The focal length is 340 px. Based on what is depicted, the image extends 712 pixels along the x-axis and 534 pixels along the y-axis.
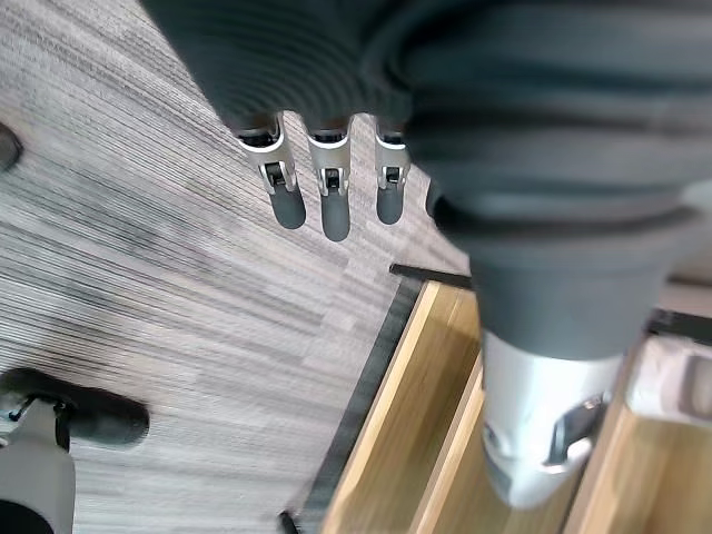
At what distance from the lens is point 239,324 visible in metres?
0.558

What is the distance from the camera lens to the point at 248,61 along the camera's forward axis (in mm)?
68

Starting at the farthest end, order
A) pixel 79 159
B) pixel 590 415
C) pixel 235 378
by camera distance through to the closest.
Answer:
pixel 235 378
pixel 79 159
pixel 590 415

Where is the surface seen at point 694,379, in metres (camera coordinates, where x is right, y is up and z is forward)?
(0.268, -0.085, 0.270)

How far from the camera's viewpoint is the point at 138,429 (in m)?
0.503

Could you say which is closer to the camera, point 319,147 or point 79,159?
point 319,147

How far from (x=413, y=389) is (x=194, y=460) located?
392 mm

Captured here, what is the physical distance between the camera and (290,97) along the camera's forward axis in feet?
0.262

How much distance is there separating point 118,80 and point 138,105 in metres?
0.032

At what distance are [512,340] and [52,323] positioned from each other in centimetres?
57.1

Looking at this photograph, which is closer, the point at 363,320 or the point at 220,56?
the point at 220,56

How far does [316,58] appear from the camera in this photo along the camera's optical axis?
0.066 m

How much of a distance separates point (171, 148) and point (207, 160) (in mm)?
46

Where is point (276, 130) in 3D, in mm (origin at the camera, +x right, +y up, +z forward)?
(-29, 47, 109)

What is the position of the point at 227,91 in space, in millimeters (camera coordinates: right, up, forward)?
(-33, 44, 79)

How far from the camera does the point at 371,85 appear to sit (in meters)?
0.068

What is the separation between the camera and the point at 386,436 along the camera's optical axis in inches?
23.89

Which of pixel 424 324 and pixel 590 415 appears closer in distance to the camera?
pixel 590 415

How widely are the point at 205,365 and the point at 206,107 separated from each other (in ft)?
1.283

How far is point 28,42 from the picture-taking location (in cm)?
37.2

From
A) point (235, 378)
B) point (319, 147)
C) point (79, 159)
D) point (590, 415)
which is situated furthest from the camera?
point (235, 378)

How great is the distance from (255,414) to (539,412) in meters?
0.623

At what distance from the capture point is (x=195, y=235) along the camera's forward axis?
0.498m
